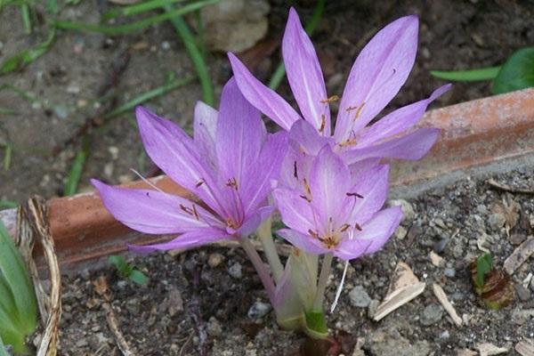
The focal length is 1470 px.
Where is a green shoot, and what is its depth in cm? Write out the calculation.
Location: (467, 74)
Edges: (431, 75), (497, 73)
Apparent size = √((497 - 431)² + (75 - 73)²) = 66 px
Real size ≈ 3.6 cm
Depth = focal length · real size / apparent size = 1470 · 3.6 / 66 = 80.2 cm
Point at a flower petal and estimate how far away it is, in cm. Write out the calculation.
Location: (153, 210)
Edges: (101, 198), (221, 226)
Apparent size = √((221 - 101)² + (226 - 198)²) = 123 px
Real size ≈ 4.6 cm
Depth = focal length · real size / apparent size = 1470 · 4.6 / 123 = 55.0 cm
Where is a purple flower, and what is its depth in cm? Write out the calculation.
Location: (355, 97)
Edges: (232, 68), (424, 109)
Apparent size = √((424 - 232)² + (109 - 68)²) = 196 px
Real size ≈ 7.4 cm
Depth = focal length · real size / apparent size = 1470 · 7.4 / 196 = 55.5 cm
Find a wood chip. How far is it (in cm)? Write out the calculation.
Location: (400, 290)
Edges: (377, 320), (413, 272)
Apparent size = √((413 - 377)² + (320 - 272)²) = 60 px
Real size ≈ 2.6 cm
Depth = focal length · real size / apparent size = 1470 · 2.6 / 60 = 63.7 cm
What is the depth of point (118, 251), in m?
0.65
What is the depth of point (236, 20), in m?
0.89
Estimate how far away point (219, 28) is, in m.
0.89
